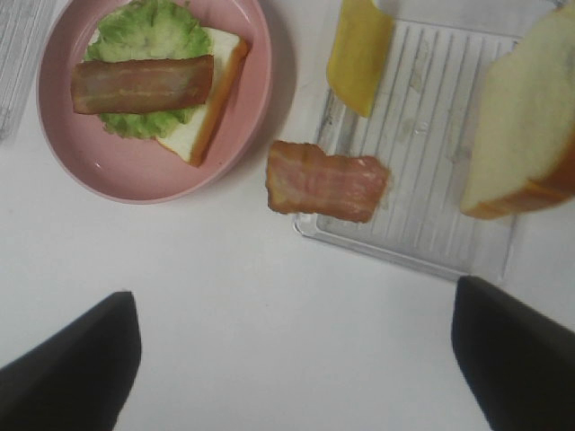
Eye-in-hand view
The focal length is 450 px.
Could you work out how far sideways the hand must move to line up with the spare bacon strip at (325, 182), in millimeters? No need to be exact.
30 mm right

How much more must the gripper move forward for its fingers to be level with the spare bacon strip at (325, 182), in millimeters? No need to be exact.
191 mm

